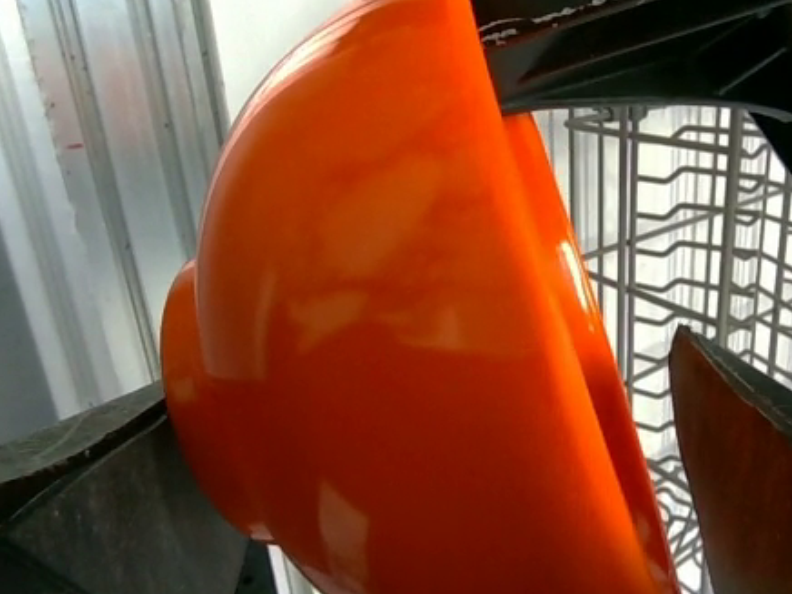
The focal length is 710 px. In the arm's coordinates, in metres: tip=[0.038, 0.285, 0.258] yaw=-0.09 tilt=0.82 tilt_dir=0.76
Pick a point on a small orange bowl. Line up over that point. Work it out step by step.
Small orange bowl: at (358, 282)
Where the gripper would land: (200, 175)
Gap right in the picture ≈ -0.048 m, ignoring height (the point only appears right of the landing spot because of the viewpoint)
Gap up in the picture ≈ 0.039 m, ignoring height (the point only appears below the landing spot because of the viewpoint)
Picture right, in the arm's axes = (cos(yaw), sin(yaw)) = (cos(-0.09), sin(-0.09)) = (0.996, -0.090)
Picture up, in the arm's axes = (-sin(yaw), cos(yaw)) = (0.090, 0.996)
Move = gap right × picture right + gap up × picture up = -0.048 × (0.996, -0.090) + 0.039 × (0.090, 0.996) = (-0.044, 0.043) m
Target = tip + move = (0.038, 0.285) + (-0.044, 0.043) = (-0.006, 0.328) m
Length of the move = √((-0.044)² + 0.043²) = 0.062 m
Lined up to begin with (within 0.02 m)? 0.062 ≥ 0.02, so no
